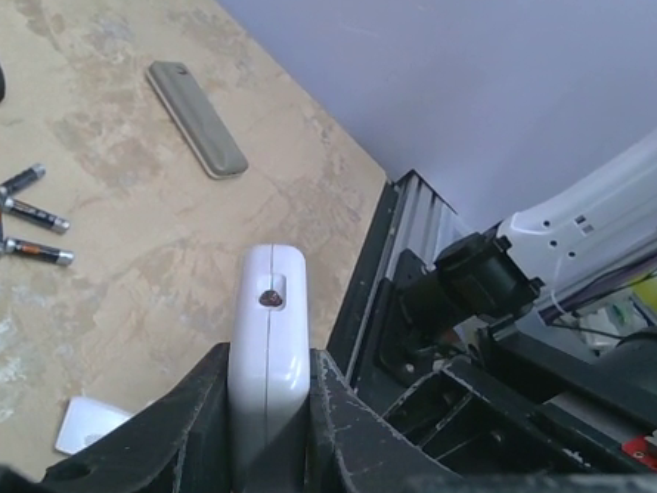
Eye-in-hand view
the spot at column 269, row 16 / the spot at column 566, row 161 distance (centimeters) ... 45
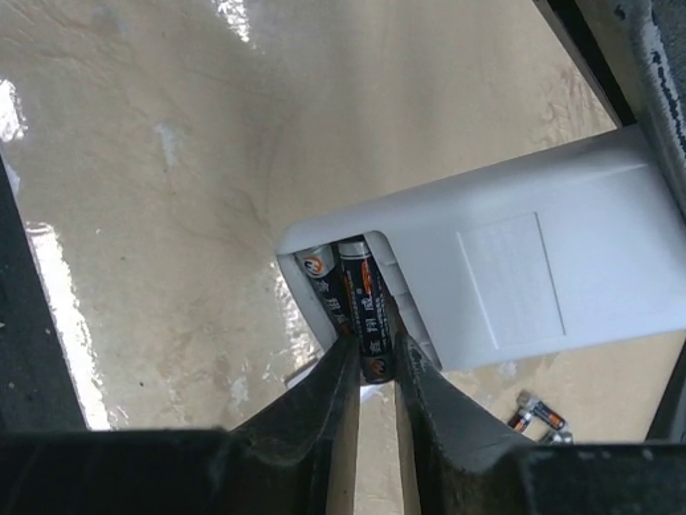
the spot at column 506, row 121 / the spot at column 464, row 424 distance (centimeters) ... 27
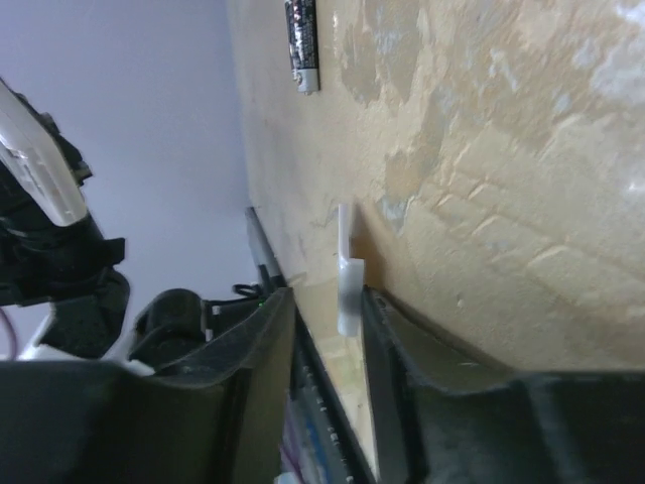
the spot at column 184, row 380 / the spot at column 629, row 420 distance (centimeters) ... 6
